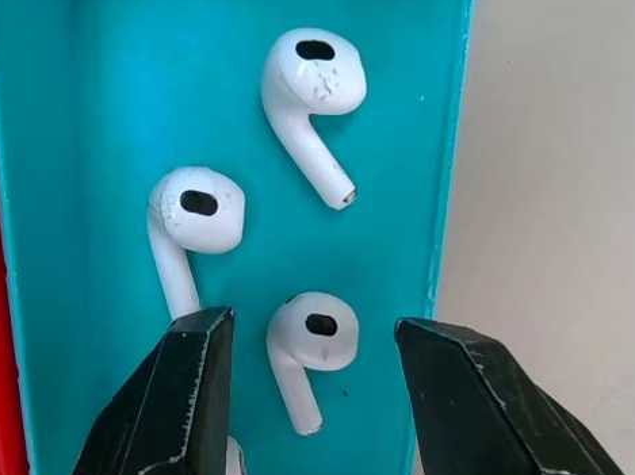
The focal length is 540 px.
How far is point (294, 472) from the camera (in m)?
0.12
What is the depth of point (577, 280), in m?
0.11
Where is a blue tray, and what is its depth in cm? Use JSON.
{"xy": [96, 137], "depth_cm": 9.8}
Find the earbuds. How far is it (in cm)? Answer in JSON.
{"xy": [310, 343], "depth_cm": 10.3}
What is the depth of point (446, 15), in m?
0.10
